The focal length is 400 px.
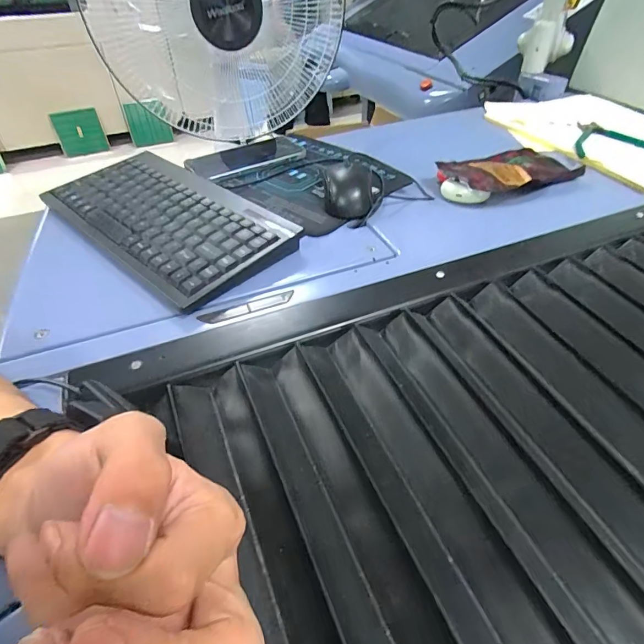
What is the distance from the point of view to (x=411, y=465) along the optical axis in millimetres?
266

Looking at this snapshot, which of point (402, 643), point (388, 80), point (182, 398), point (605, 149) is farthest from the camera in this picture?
point (388, 80)

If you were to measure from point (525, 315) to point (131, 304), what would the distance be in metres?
0.344

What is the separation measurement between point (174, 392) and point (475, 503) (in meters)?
0.214

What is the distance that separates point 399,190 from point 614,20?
0.590 m

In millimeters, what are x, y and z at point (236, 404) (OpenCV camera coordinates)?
(-62, 60, 291)

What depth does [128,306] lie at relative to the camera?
350mm

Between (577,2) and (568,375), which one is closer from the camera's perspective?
(568,375)

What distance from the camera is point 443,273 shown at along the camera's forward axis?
15.27 inches

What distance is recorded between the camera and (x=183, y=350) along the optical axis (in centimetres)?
32.0

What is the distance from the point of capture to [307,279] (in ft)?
1.256

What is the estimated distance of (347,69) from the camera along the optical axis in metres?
1.725

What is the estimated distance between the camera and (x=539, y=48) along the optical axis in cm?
72.5

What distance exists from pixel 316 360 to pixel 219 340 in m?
0.082

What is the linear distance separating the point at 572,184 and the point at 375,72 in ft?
4.777

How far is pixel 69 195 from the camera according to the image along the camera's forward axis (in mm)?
458

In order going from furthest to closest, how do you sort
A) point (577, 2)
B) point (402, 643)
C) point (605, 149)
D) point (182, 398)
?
point (577, 2)
point (605, 149)
point (182, 398)
point (402, 643)

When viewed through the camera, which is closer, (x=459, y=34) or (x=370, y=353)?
(x=370, y=353)

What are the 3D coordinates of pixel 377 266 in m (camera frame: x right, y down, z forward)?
(0.055, -0.055, 0.400)

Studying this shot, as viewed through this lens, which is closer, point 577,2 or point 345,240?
point 345,240

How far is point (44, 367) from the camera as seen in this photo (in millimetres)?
308

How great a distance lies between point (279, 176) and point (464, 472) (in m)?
0.425

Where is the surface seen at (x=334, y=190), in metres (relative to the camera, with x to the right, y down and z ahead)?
(0.014, -0.153, 0.469)
